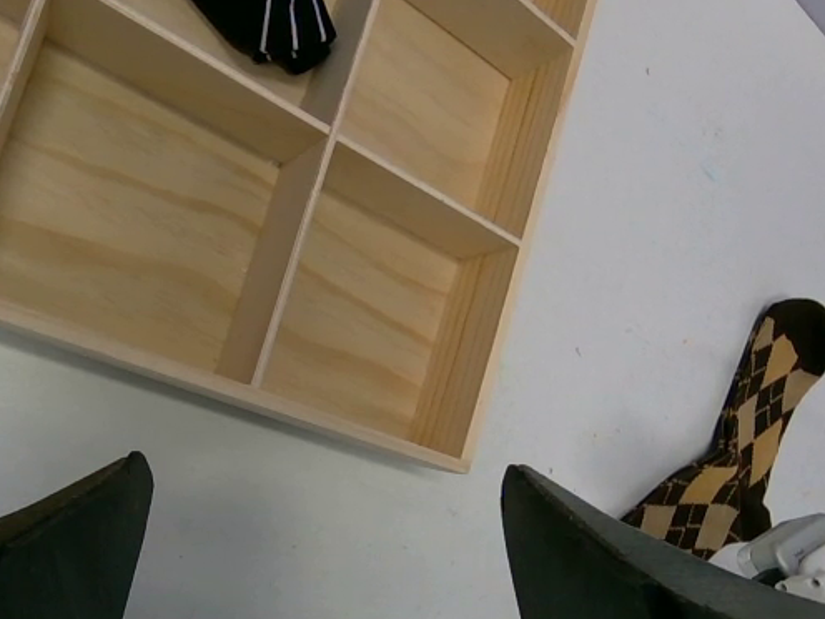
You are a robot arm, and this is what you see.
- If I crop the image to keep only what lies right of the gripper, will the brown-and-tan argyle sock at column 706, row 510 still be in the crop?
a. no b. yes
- b
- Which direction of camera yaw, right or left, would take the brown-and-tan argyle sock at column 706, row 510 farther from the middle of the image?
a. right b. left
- b
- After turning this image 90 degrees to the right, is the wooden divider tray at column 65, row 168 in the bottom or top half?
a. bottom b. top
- b
